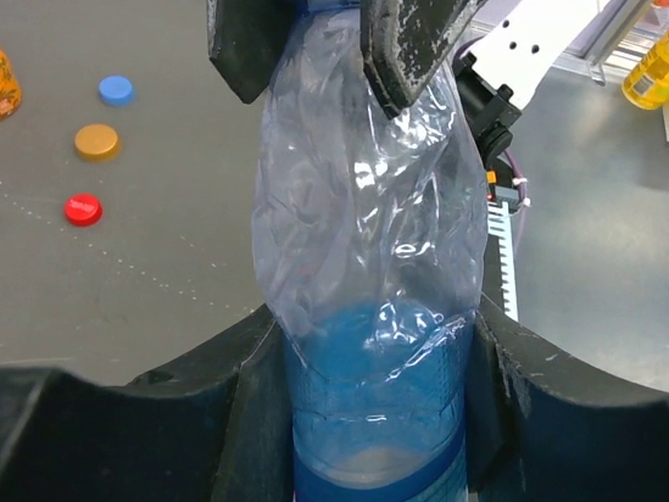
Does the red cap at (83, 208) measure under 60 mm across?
yes
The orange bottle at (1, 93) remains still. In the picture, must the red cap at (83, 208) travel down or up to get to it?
up
